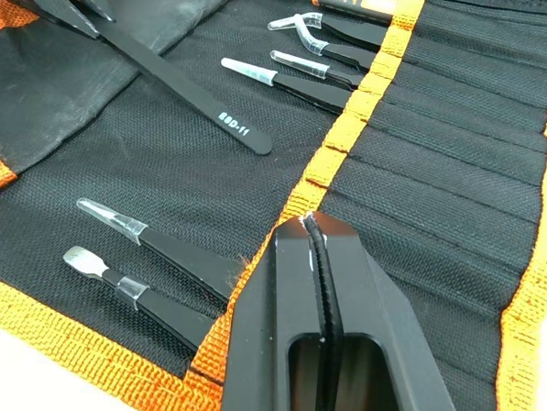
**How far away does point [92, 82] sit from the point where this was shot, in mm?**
142mm from the camera.

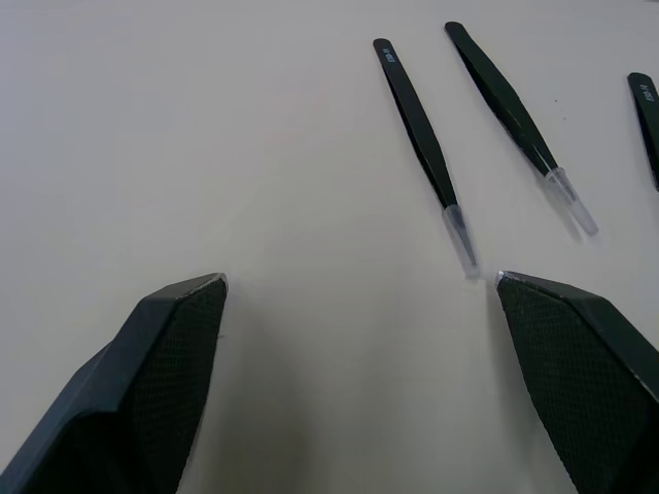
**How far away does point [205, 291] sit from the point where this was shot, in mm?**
83mm from the camera.

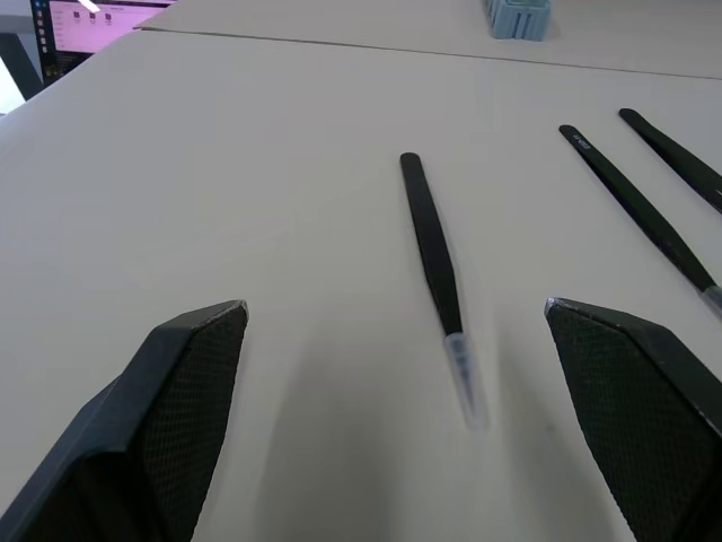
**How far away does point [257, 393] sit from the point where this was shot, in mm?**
110mm from the camera.

